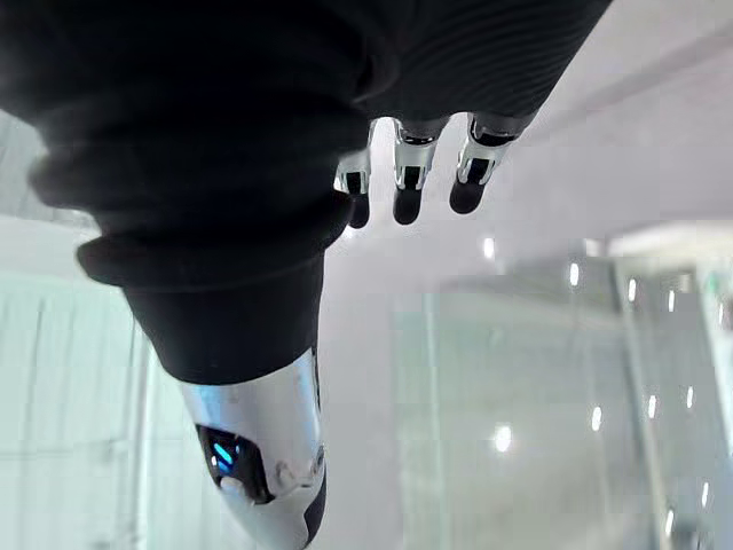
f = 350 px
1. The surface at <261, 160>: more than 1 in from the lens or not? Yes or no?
Yes.
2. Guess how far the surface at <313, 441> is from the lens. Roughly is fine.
About 9 cm.
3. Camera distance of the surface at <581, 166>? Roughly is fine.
About 56 cm.
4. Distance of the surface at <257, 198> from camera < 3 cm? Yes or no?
No.
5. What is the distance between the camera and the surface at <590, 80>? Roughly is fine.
About 56 cm.
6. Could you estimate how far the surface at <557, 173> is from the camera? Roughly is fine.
About 59 cm.
